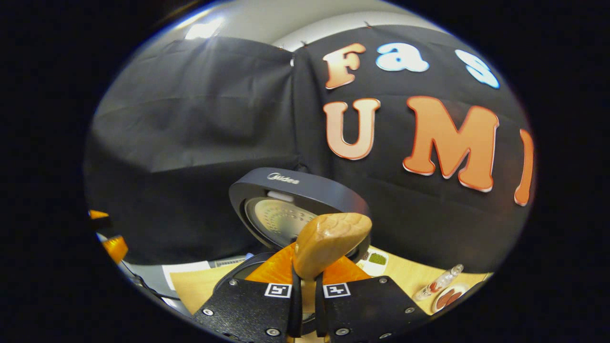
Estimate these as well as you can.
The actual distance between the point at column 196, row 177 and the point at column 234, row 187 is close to 0.764 m.
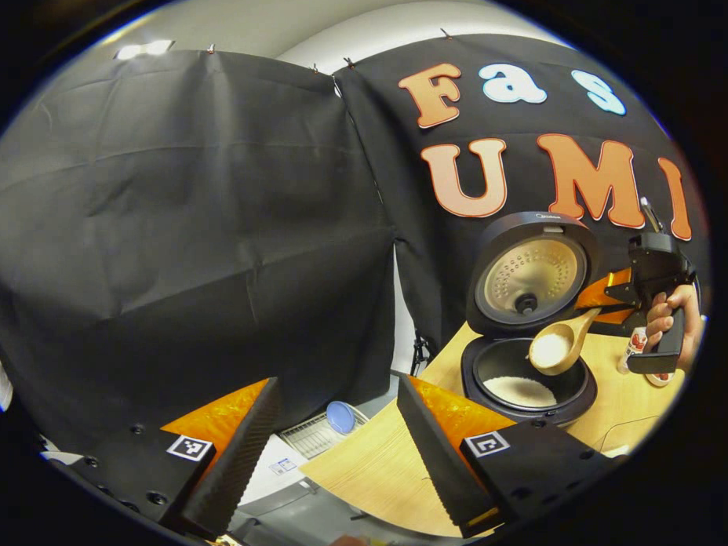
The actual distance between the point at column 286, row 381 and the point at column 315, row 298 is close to 0.358 m.
